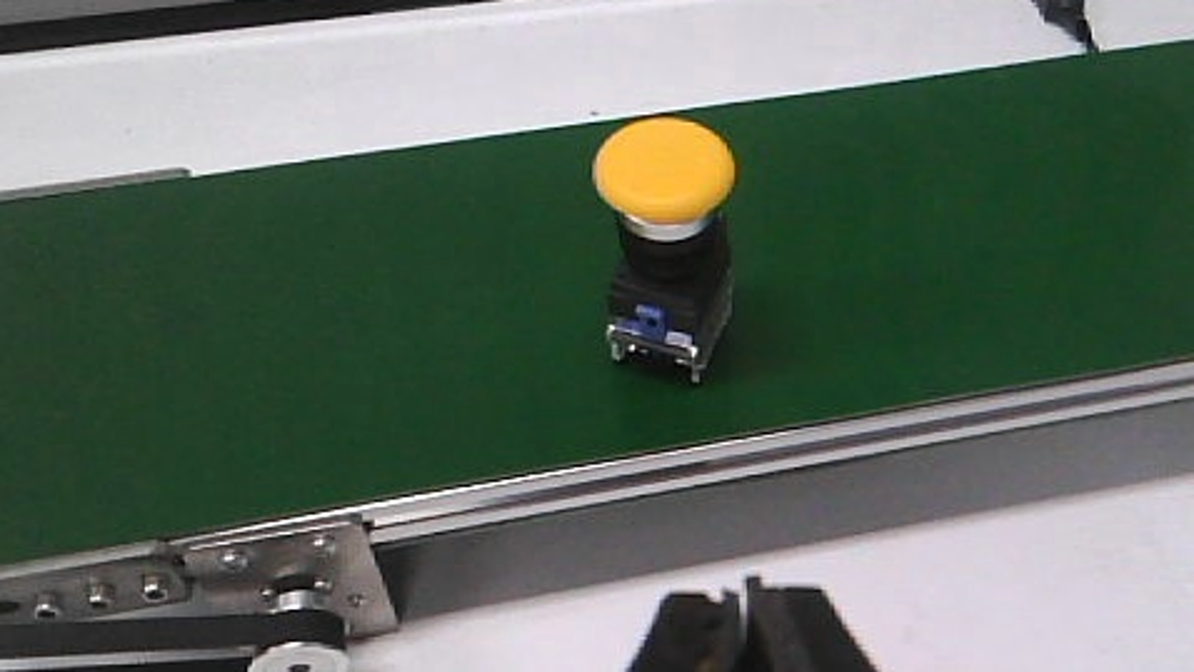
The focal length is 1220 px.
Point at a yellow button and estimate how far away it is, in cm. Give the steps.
Position in the image: (665, 171)
Edges: (593, 171), (735, 171)
Apparent size = 735 - 593 = 142 px
Real size ~ 3.8 cm
Distance = focal length * real size / apparent size = 1220 * 3.8 / 142 = 32.6 cm
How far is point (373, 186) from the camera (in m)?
0.432
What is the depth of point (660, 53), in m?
0.590
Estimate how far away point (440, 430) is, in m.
0.369
